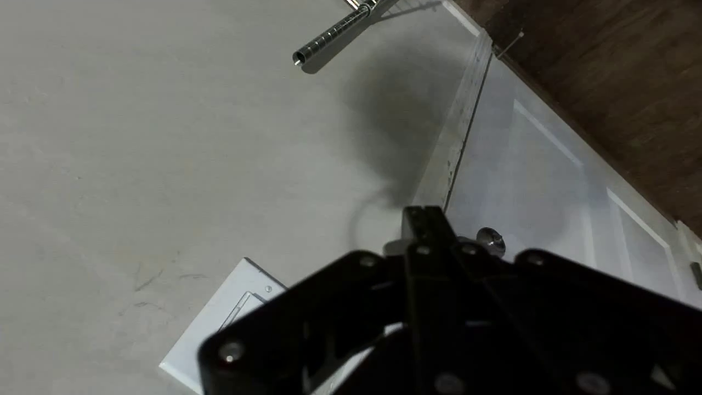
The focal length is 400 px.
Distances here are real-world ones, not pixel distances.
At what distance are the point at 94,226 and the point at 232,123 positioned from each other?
0.210 m

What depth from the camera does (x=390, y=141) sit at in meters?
0.687

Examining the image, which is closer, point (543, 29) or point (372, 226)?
point (372, 226)

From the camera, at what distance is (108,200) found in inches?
14.93

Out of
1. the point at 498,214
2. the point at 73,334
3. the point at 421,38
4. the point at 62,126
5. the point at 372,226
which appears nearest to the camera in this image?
the point at 73,334

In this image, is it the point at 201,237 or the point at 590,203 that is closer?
the point at 201,237

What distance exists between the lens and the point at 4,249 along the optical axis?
0.316m

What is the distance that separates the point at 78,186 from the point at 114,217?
0.043 meters

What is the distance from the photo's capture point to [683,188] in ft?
5.089

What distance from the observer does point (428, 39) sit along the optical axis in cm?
105.4

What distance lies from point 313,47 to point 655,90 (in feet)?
4.467

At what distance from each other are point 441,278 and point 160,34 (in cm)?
55.4

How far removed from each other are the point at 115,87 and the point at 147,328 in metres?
0.273

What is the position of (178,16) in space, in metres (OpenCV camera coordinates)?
(-0.244, -0.254, 0.561)

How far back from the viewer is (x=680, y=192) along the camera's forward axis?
1561mm

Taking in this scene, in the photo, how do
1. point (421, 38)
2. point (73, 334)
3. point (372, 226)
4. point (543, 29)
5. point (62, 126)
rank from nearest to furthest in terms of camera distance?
point (73, 334), point (62, 126), point (372, 226), point (421, 38), point (543, 29)

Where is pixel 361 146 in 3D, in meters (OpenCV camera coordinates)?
(0.013, -0.083, 0.634)

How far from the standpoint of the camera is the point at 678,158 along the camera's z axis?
1507mm

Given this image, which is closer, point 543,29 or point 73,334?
point 73,334

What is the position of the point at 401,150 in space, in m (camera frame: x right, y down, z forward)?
(0.082, -0.083, 0.689)

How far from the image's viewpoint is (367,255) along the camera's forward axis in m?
0.122

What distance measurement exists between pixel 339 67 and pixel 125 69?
0.361 metres

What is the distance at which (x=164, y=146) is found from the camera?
0.441 m
